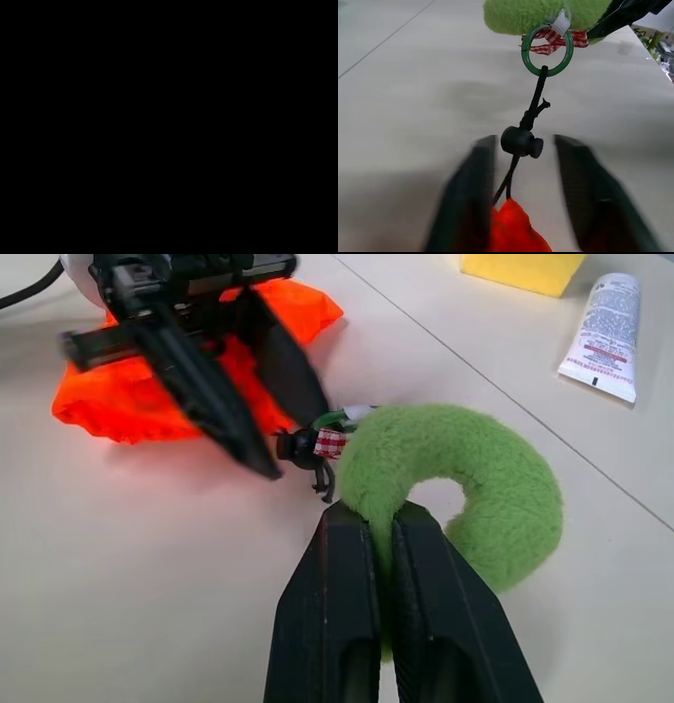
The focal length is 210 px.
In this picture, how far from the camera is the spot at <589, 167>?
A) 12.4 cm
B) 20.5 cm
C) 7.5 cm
C) 7.5 cm
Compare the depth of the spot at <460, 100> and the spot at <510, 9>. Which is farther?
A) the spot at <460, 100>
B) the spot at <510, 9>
A) the spot at <460, 100>
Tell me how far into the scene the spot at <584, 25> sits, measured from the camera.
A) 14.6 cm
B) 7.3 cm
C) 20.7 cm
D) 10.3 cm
D) 10.3 cm
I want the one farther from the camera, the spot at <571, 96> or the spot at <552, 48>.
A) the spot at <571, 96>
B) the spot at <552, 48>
A) the spot at <571, 96>
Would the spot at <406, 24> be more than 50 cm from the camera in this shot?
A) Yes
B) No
B) No
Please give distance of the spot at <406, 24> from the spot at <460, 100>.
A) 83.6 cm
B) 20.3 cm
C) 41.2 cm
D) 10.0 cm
B) 20.3 cm
